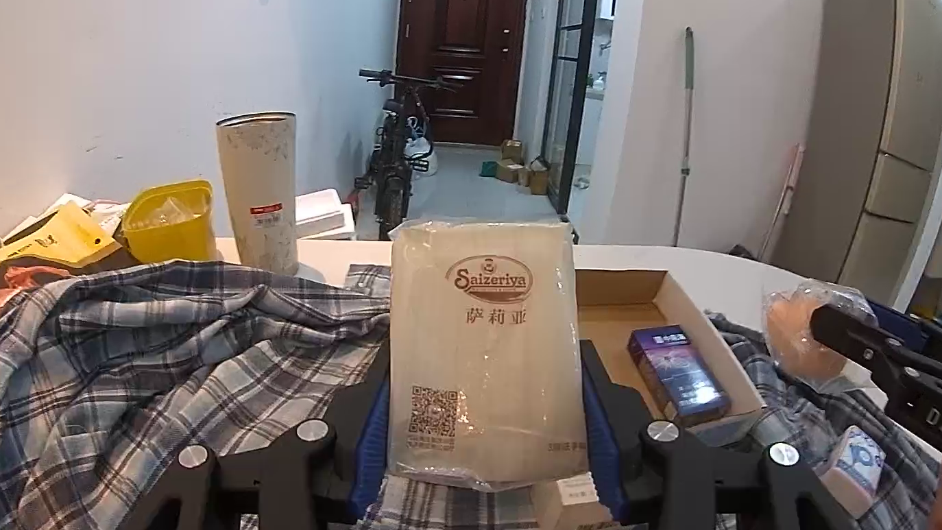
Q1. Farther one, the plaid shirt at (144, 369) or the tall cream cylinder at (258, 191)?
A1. the tall cream cylinder

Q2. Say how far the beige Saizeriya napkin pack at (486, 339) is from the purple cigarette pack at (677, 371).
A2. approximately 255 mm

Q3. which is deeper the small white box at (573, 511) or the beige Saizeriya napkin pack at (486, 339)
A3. the small white box

